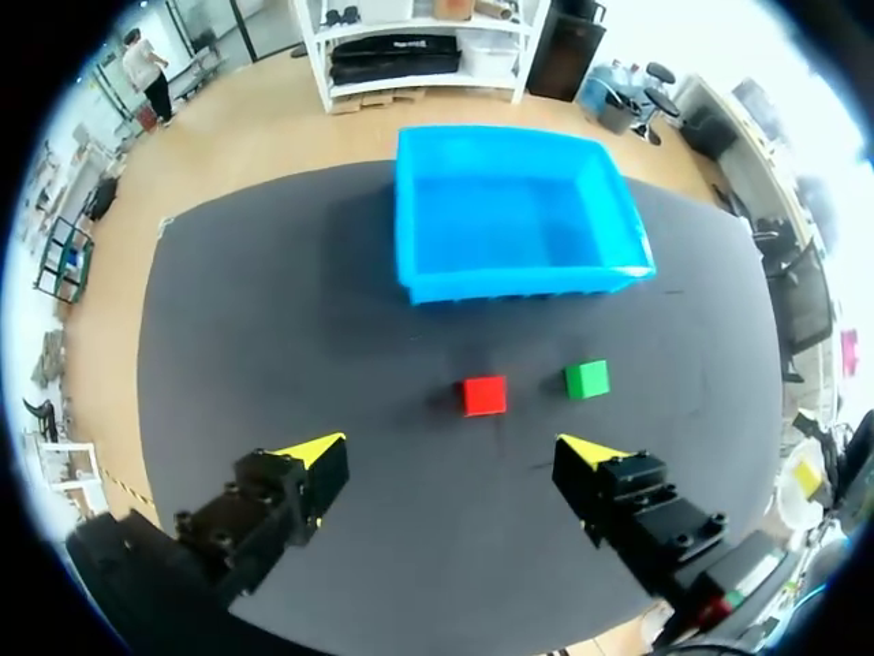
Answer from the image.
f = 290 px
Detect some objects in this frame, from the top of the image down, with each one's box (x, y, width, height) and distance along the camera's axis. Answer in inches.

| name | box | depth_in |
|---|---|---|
| cardboard box | [361, 90, 32, 17] | 45.8 |
| cardboard box | [330, 96, 32, 19] | 45.6 |
| blue plastic bin | [396, 126, 260, 177] | 11.1 |
| green cube | [565, 359, 45, 40] | 9.1 |
| red cube | [463, 376, 44, 41] | 8.8 |

